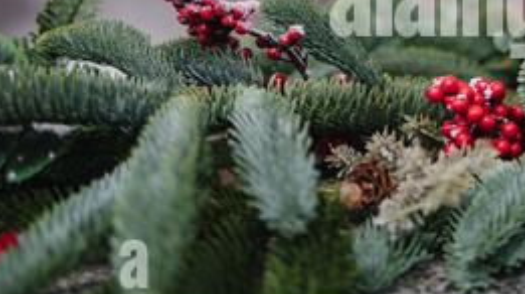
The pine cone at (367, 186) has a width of 2.6 centimetres.
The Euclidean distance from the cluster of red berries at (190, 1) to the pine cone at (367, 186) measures 13.5 centimetres.
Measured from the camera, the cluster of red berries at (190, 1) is 74.1 centimetres away.
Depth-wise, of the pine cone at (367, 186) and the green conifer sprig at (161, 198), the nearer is the green conifer sprig.
